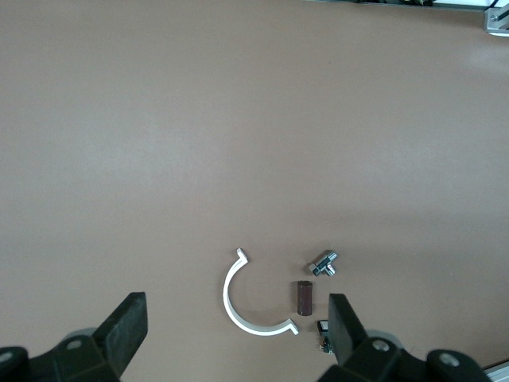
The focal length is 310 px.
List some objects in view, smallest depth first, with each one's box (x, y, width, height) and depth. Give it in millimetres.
dark brown cylinder: [297, 281, 16, 35]; 595 mm
small black electronic part: [309, 250, 29, 26]; 596 mm
white curved plastic piece: [223, 248, 75, 88]; 602 mm

